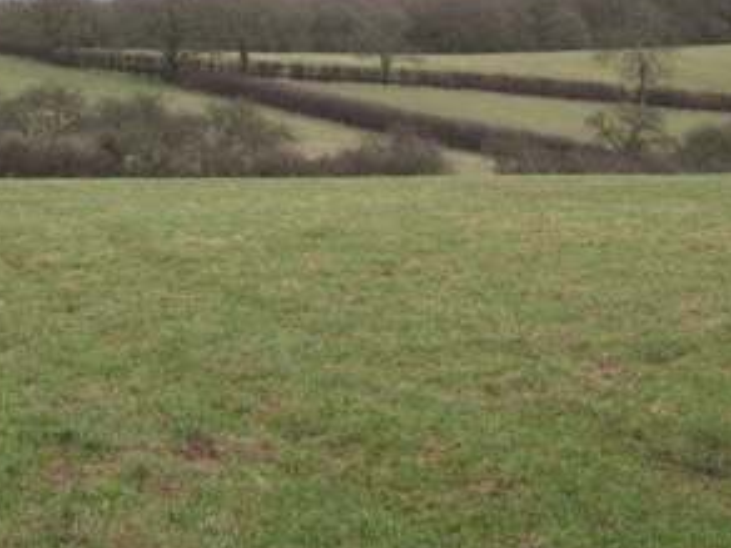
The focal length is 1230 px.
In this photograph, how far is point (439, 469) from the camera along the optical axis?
12.6 metres

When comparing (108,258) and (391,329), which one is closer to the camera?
(391,329)

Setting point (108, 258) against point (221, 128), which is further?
point (221, 128)

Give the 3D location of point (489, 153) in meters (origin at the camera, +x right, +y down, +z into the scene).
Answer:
(7.31, -7.19, 73.93)

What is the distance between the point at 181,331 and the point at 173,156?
155 feet

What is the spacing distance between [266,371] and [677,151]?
5626 cm

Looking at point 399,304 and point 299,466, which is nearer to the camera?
point 299,466

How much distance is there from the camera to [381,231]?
82.9 ft

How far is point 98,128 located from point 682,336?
51.7m

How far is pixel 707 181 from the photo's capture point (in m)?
34.5

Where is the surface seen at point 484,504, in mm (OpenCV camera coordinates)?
(1082, 2124, 11754)

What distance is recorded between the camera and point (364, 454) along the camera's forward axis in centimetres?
1303

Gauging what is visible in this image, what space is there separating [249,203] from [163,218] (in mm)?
3263

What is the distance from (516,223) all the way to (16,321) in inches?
474

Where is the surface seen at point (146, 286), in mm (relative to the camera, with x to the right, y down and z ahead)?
(-3653, 215, 20302)

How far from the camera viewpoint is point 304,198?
30.7m

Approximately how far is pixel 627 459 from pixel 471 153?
64.2m

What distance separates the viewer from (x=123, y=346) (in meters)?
16.7

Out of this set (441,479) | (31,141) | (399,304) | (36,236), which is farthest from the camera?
(31,141)

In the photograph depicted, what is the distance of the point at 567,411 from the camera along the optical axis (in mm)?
14650

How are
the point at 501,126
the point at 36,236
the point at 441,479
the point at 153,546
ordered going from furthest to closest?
the point at 501,126
the point at 36,236
the point at 441,479
the point at 153,546

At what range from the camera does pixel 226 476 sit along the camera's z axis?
12.2 metres

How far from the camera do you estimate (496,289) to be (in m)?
20.4
